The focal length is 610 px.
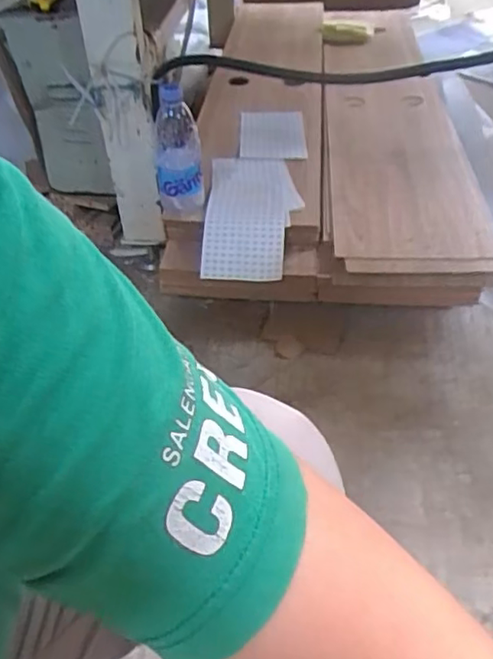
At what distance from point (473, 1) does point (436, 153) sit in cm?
136.3

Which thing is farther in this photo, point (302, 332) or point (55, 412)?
point (302, 332)

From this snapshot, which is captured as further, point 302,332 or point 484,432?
point 302,332

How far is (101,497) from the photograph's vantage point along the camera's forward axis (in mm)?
159

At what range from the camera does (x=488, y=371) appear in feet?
3.113

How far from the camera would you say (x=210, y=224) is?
1.004 metres

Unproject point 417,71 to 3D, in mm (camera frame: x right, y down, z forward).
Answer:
(204, -306, 724)

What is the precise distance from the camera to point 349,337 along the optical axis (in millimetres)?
1017

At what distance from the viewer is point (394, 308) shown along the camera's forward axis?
1.044 metres

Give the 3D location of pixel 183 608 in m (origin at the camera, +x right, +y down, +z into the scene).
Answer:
(-0.018, 0.079, 0.173)

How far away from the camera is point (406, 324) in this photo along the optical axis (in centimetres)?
102.6

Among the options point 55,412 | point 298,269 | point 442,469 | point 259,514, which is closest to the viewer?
point 55,412

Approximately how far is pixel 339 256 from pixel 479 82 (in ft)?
3.792

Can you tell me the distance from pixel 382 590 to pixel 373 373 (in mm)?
769

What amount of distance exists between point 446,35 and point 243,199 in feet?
4.615

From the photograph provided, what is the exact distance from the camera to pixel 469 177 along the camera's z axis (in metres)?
1.113

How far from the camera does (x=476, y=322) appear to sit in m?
1.016

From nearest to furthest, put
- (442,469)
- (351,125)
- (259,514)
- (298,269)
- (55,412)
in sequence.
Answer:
1. (55,412)
2. (259,514)
3. (442,469)
4. (298,269)
5. (351,125)

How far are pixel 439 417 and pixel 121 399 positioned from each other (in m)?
0.788

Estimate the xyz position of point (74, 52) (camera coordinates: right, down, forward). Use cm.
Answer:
(-26.5, -42.7, 94.0)

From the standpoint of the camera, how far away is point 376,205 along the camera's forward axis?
1.066 m

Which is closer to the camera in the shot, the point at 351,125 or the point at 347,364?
the point at 347,364

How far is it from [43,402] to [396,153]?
1.120 meters
